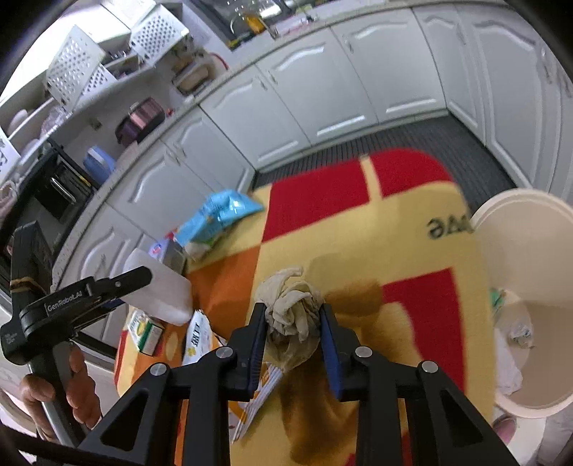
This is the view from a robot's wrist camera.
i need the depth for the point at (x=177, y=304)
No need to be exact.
about 21 cm
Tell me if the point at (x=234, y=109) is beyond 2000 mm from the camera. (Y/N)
N
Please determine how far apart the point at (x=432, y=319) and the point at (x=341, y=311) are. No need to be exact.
about 7 cm
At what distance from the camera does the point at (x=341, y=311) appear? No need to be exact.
about 16 cm
